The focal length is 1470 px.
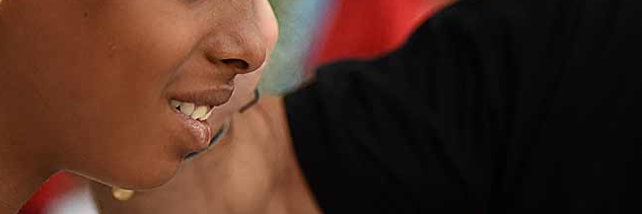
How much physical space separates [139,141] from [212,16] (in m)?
0.09

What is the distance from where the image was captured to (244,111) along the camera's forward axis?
1498 millimetres

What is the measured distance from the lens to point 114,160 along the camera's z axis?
944 millimetres

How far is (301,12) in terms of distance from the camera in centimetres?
525

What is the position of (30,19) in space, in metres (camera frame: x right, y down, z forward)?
(-0.18, -0.05, 0.89)

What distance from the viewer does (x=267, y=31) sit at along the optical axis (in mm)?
1138

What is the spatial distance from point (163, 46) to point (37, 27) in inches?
3.0

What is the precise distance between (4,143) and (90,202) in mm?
2069

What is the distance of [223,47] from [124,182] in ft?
0.36

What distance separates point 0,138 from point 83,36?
0.10 metres

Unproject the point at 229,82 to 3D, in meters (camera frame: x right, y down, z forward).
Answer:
(-0.06, -0.02, 0.98)

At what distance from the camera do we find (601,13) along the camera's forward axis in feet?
5.51

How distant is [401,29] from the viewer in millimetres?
4149

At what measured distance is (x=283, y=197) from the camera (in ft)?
5.36

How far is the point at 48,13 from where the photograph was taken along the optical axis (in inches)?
35.1

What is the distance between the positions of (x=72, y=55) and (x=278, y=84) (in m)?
4.21

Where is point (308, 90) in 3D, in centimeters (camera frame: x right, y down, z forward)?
(-1, -2, 166)

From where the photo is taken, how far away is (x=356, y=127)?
1616 mm
